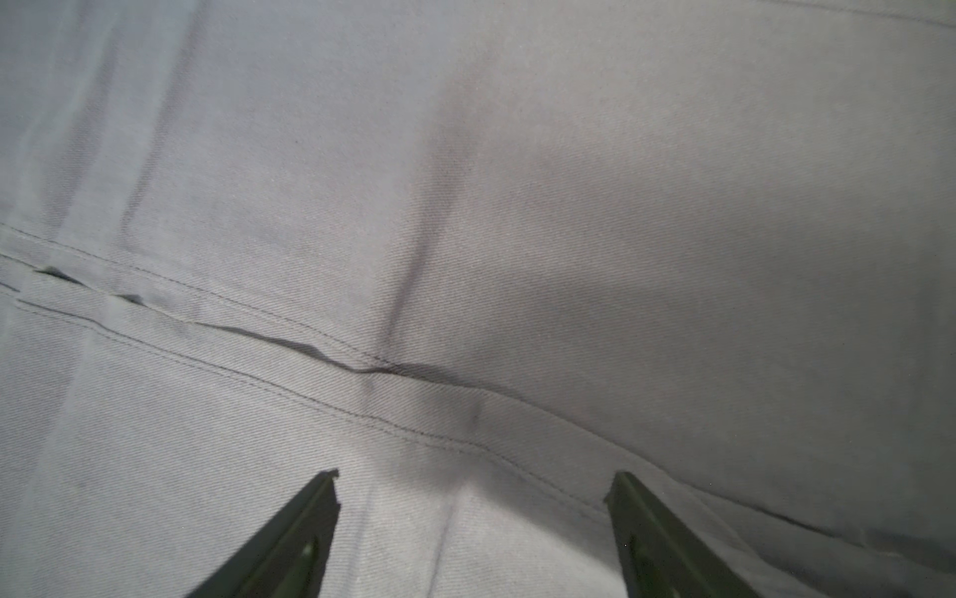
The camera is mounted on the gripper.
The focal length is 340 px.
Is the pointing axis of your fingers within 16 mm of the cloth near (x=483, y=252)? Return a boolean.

false

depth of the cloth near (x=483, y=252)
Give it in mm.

158

